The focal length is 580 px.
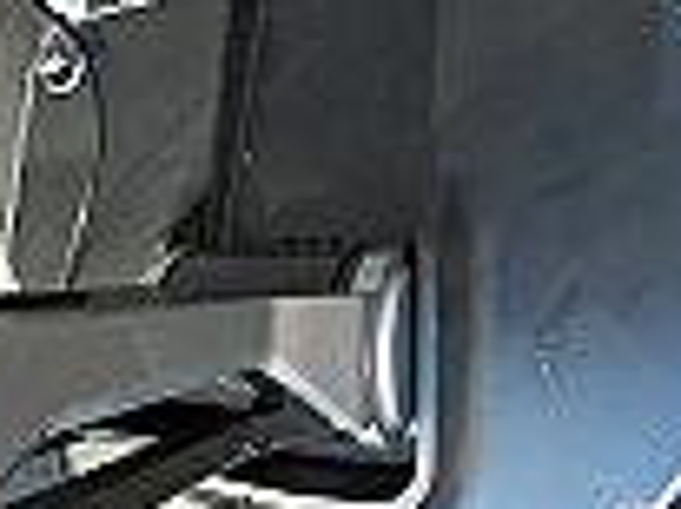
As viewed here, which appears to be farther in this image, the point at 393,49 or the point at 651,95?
the point at 393,49

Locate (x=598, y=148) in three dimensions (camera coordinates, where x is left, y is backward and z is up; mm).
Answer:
(-169, -379, 69)

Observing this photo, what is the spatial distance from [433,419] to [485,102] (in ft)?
0.727

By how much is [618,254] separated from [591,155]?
0.221 ft

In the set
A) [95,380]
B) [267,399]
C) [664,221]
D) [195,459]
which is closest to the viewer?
[95,380]

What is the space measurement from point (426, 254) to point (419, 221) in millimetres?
82

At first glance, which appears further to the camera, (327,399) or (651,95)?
(651,95)

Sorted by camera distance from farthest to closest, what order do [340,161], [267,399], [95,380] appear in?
[340,161] > [267,399] > [95,380]

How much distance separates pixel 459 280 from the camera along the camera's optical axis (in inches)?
15.18

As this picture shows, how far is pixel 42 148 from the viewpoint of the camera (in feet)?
1.834

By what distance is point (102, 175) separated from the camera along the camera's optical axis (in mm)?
529

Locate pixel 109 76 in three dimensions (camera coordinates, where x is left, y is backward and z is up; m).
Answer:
(0.219, -0.543, 0.169)

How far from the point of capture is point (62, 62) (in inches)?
21.41

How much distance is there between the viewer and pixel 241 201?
499 mm

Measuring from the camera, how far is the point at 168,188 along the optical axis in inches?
19.66

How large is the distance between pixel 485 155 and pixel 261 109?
0.214 metres

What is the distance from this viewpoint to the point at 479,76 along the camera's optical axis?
415mm

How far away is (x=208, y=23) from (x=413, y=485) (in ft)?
1.355

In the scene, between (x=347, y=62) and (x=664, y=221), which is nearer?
(x=664, y=221)

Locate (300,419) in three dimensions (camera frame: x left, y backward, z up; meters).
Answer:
(0.019, -0.282, -0.081)

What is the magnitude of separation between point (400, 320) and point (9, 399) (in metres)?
0.237

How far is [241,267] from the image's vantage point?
1.224ft

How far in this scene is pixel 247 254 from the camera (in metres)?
0.387
